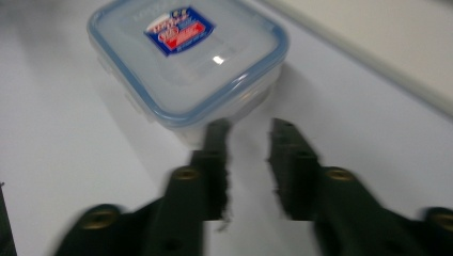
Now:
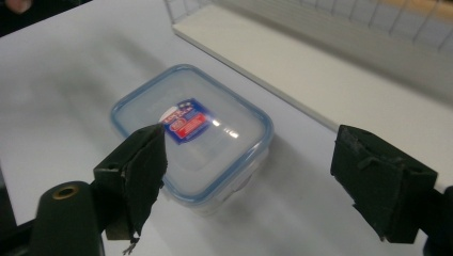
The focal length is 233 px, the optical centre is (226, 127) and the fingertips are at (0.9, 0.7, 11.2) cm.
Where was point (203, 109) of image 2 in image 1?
[202, 17]
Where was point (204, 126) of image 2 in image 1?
[200, 36]
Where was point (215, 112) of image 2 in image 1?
[216, 21]
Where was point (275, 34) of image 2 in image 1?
out of view
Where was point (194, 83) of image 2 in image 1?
out of view
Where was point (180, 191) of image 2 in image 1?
[161, 108]
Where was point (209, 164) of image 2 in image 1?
[202, 79]
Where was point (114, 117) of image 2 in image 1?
[94, 27]
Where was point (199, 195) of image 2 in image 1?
[185, 115]
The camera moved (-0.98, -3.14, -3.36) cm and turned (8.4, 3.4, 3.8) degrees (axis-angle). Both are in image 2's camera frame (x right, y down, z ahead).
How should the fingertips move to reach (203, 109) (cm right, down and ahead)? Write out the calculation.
In image 1: (202, 17)
Lens distortion: small
With the camera's turn undone = (202, 17) rotated by (-8.4, -3.4, -3.8) degrees = (184, 58)
Disparity in y = 58 - 109 = -51 px
Pixels from centre = 58 - 127 = -69 px
Depth = (focal length × move down - pixels from centre × move ahead) / disparity = (233 × (-3.14) - (-69) × (-3.36)) / (-51) = (-731.62 - 231.84) / (-51) = -963.46 / (-51) = 18.9 cm
Right of the camera = (x - centre x) × depth / focal length = (203 - 226) × 18.9 / 233 = -1.9 cm
Down from the camera = (y - centre y) × depth / focal length = (109 - 127) × 18.9 / 233 = -1.5 cm
Offset = (right, down, depth) - fingertips = (-1.9, -1.5, 18.9) - (0.9, 0.7, 11.2) = (-2.8, -2.2, 7.7) cm
Between the fingers? no
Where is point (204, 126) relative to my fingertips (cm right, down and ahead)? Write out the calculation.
In image 1: (200, 36)
Lens distortion: small
With the camera's turn undone = (200, 36) rotated by (-8.4, -3.4, -3.8) degrees = (183, 75)
Disparity in y = 75 - 126 = -51 px
Pixels from centre = 75 - 127 = -52 px
Depth = (focal length × move down - pixels from centre × move ahead) / disparity = (233 × (-3.14) - (-52) × (-3.36)) / (-51) = (-731.62 - 174.72) / (-51) = -906.34 / (-51) = 17.8 cm
Right of the camera = (x - centre x) × depth / focal length = (204 - 226) × 17.8 / 233 = -1.7 cm
Down from the camera = (y - centre y) × depth / focal length = (126 - 127) × 17.8 / 233 = -0.1 cm
Offset = (right, down, depth) - fingertips = (-1.7, -0.1, 17.8) - (0.9, 0.7, 11.2) = (-2.6, -0.8, 6.6) cm
Between the fingers? no
